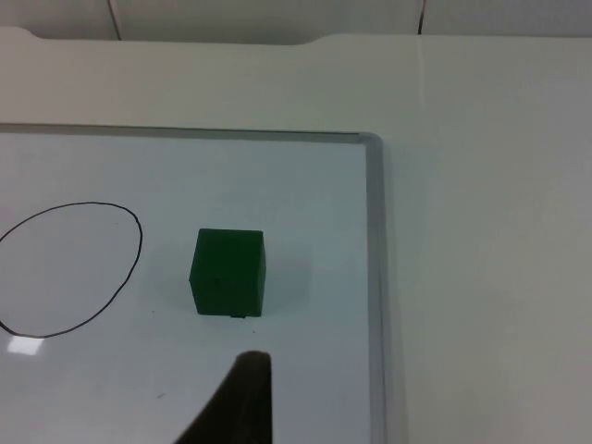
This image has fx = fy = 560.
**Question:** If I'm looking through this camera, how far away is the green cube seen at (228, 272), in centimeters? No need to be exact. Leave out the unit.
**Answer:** 40

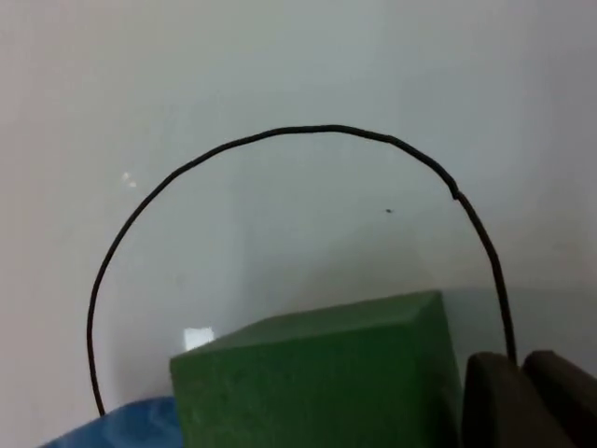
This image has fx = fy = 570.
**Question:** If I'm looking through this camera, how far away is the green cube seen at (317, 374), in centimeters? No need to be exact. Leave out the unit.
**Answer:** 10

